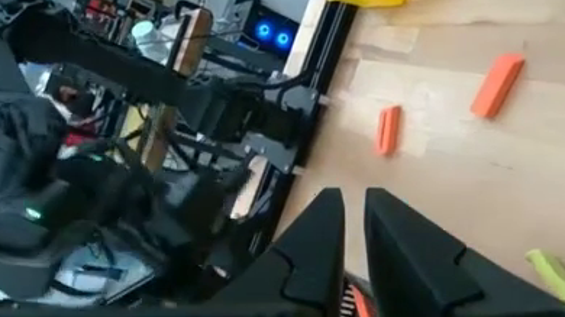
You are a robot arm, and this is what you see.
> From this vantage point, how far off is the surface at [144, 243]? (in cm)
That's 41.4 cm.
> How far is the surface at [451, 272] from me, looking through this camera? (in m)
I'd estimate 0.066 m.
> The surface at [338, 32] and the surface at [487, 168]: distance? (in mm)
That's roughly 354 mm.
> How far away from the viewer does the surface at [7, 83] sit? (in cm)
The surface at [7, 83] sits about 44.4 cm away.
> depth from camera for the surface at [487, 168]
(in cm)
About 38.5 cm.
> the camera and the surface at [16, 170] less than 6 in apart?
no
